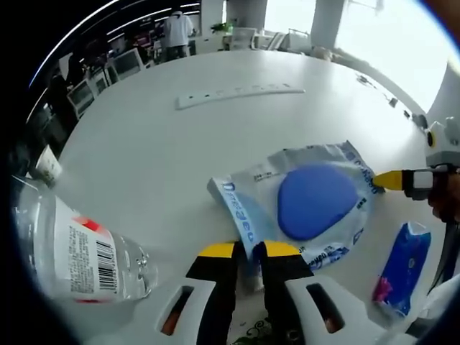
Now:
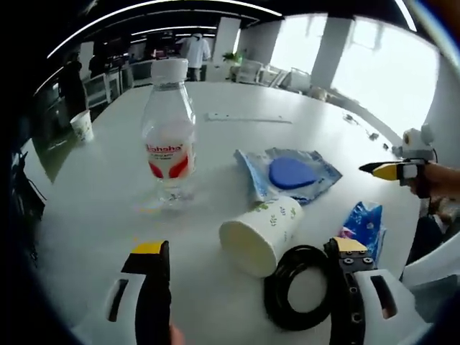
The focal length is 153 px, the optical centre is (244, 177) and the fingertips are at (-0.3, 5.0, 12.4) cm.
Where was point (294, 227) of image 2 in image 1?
out of view
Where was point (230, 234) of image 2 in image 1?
out of view
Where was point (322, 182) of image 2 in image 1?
[363, 207]
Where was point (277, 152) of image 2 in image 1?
[290, 156]
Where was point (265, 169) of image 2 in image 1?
[270, 201]
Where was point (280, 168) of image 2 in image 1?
[297, 193]
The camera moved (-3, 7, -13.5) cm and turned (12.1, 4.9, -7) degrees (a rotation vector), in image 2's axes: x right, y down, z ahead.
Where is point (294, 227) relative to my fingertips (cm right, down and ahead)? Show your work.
Match in image 1: out of view, so can't triangulate
Depth by eye: about 14.8 cm
Right of the camera: about 5.2 cm
Down from the camera: about 5.3 cm
Offset = (right, down, depth) - fingertips = (5.2, 5.3, 14.8) - (-0.3, 5.0, 12.4) = (5.5, 0.3, 2.4) cm
Is that point where the fingertips would close? no
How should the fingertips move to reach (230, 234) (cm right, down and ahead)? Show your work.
Match in image 1: out of view, so can't triangulate
Depth by eye: about 13.6 cm
Right of the camera: about -1.4 cm
Down from the camera: about 5.4 cm
Offset = (right, down, depth) - fingertips = (-1.4, 5.4, 13.6) - (-0.3, 5.0, 12.4) = (-1.1, 0.4, 1.2) cm
Is that point where the fingertips would close? maybe
